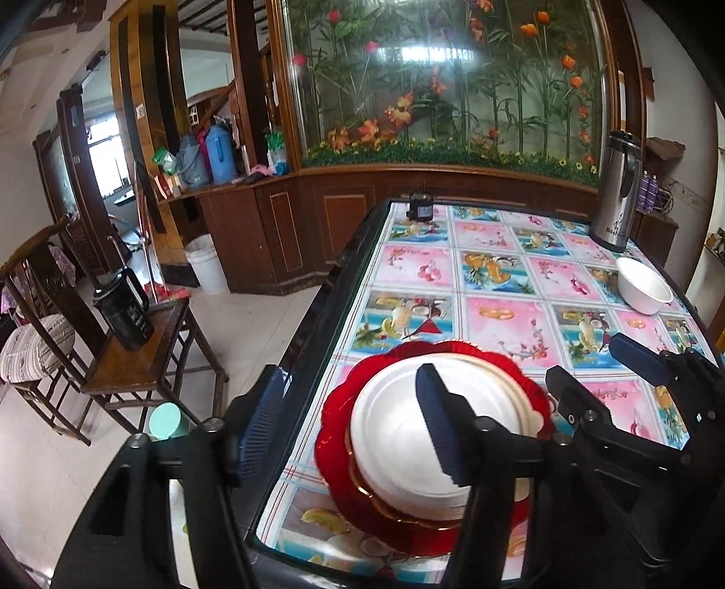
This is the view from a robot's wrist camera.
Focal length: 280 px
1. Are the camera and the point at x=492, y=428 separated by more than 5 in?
No
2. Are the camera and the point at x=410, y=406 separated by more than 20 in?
No
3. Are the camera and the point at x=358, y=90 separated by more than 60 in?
No
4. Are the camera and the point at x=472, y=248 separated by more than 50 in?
No
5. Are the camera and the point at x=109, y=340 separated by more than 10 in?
Yes
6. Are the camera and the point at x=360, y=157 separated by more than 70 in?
No
